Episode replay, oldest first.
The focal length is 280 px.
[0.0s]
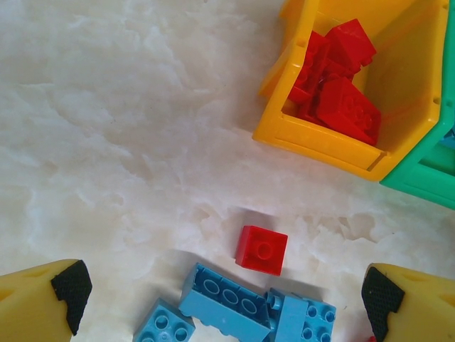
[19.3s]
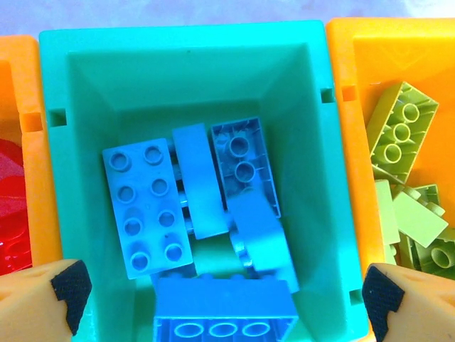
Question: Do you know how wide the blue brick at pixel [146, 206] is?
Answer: 3.1 cm

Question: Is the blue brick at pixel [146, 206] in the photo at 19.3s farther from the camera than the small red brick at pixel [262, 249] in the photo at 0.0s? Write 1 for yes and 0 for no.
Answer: 0

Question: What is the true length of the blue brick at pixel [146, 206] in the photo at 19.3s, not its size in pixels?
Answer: 6.2 cm

